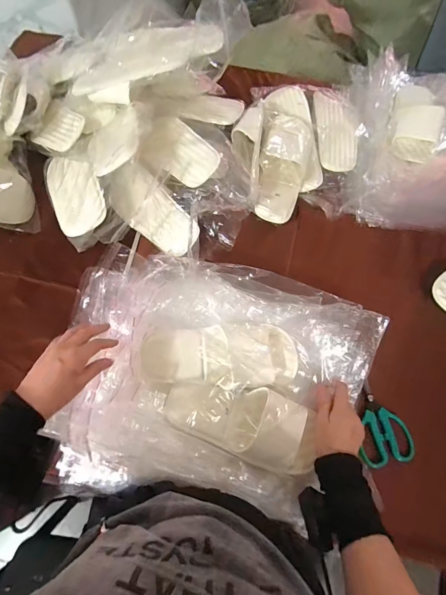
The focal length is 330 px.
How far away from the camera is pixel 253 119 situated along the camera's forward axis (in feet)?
2.161

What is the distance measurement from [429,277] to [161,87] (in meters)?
0.682

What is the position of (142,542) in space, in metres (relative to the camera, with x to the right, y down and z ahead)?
(-0.071, 0.216, 0.291)

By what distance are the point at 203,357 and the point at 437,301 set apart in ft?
1.469

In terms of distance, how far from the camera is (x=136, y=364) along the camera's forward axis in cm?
52.4

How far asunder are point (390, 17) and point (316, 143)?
1228mm

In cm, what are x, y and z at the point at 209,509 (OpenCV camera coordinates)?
(-1.5, 23.6, 36.9)

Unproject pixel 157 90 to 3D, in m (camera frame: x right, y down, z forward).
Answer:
(-0.143, -0.451, 0.720)

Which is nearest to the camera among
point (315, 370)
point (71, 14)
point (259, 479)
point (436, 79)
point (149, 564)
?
point (149, 564)

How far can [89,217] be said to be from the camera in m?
0.557

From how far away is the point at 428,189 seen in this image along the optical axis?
2.192ft

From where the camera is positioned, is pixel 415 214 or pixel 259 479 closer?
pixel 259 479

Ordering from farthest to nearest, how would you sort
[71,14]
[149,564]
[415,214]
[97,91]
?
[71,14]
[415,214]
[97,91]
[149,564]

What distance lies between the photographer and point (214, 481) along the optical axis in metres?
0.473

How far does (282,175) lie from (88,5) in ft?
3.760

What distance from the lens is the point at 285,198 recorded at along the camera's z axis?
2.231ft

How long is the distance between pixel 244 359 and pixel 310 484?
7.90 inches

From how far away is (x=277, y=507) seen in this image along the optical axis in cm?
47.3

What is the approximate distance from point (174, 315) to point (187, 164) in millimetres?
265

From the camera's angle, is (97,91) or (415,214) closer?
(97,91)

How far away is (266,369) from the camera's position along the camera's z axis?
0.522 m

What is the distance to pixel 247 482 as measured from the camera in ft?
1.534

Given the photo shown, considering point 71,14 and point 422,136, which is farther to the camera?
point 71,14
